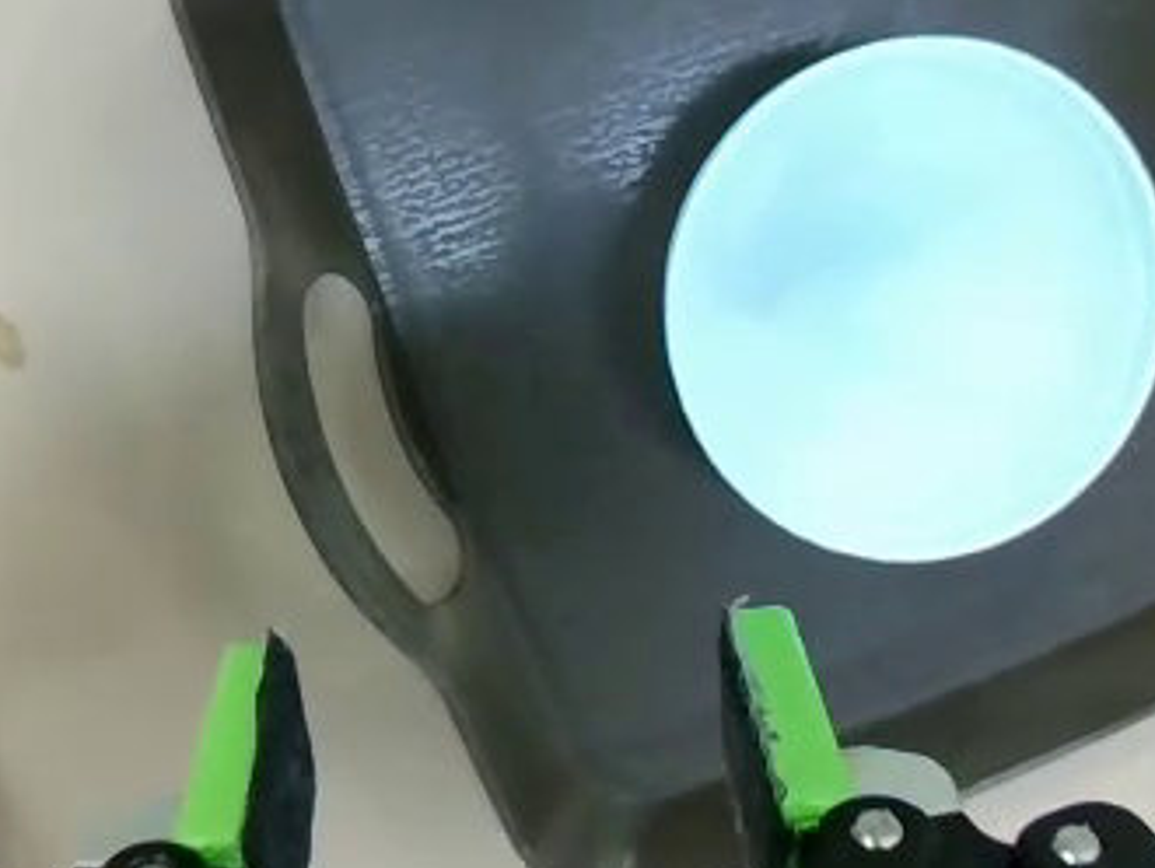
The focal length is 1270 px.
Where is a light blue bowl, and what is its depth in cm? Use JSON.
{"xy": [922, 271], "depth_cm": 26.3}
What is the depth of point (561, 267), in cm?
31.0
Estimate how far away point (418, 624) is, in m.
0.297
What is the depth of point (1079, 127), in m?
0.261
